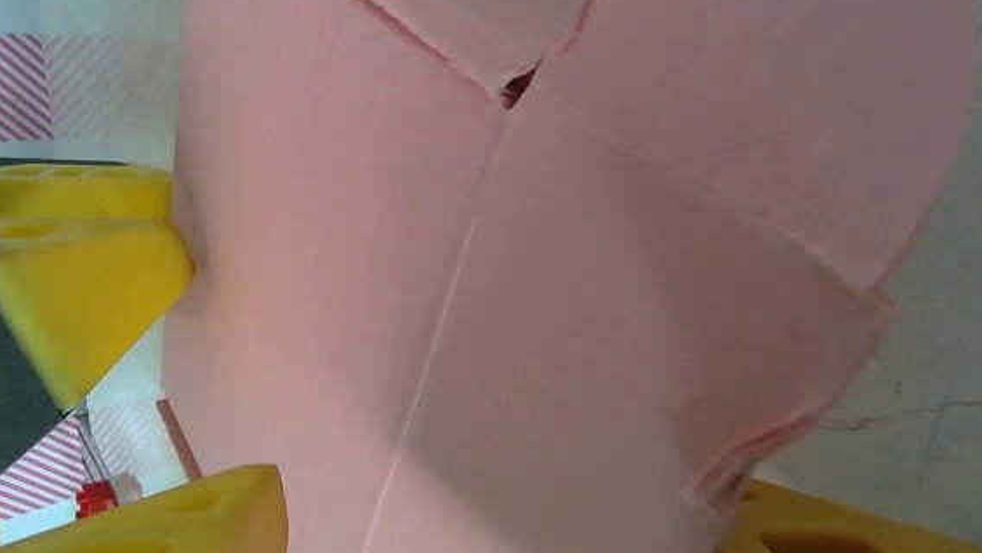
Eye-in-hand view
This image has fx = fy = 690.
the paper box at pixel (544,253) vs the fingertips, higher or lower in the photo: higher
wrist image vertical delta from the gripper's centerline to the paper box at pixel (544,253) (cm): 3.9 up
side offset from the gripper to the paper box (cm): 0.9 right
